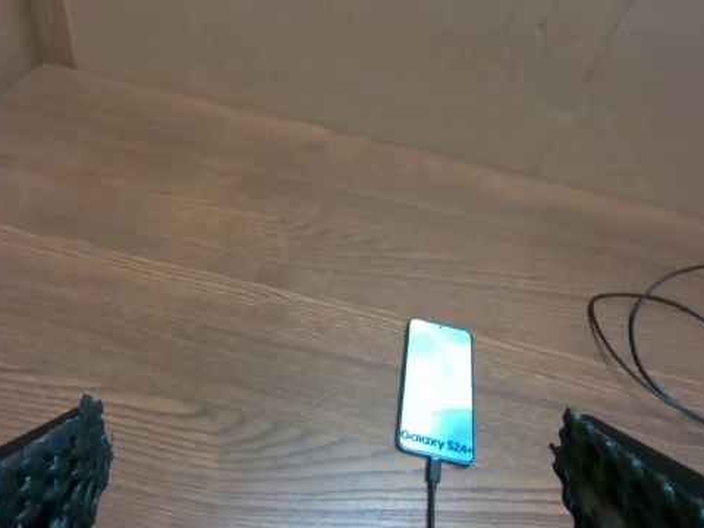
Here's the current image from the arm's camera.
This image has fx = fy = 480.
Report the depth value at point (489, 77).
(A) 28.8 inches
(B) 18.6 inches
(A)
I'm wondering how far point (160, 220) is from point (489, 77).
(A) 9.9 inches
(B) 20.7 inches
(C) 43.0 inches
(D) 89.5 inches
(B)
What's the range from the camera to point (594, 407)?
(A) 20.9 inches
(B) 119.3 inches
(C) 66.7 inches
(D) 37.3 inches
(A)
Is point (137, 385) or point (27, 175) the nearer one?
(A) point (137, 385)
(B) point (27, 175)
(A)
Give me the range from the camera to point (160, 220).
(A) 23.2 inches
(B) 36.6 inches
(A)
